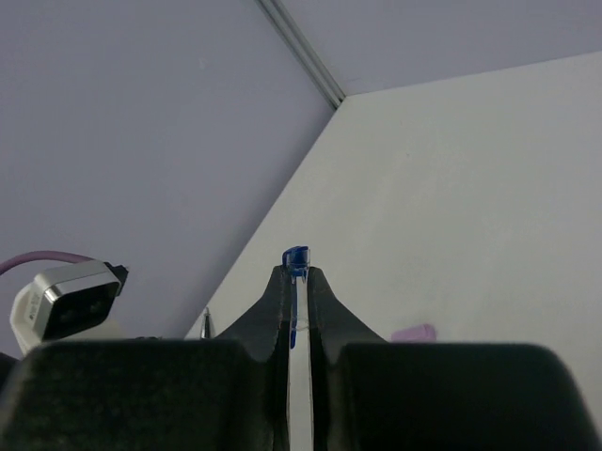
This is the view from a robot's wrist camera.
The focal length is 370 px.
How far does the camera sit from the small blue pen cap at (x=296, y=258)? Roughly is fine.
0.15 meters
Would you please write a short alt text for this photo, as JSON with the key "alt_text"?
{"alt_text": "A dark robot gripper with a small blue item at its fingertips, above a pale, mostly empty surface"}
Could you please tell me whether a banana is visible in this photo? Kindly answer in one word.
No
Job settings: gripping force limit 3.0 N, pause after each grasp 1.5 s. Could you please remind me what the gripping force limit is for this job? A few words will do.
3.0 N
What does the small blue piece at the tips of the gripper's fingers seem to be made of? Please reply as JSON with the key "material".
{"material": "plastic"}
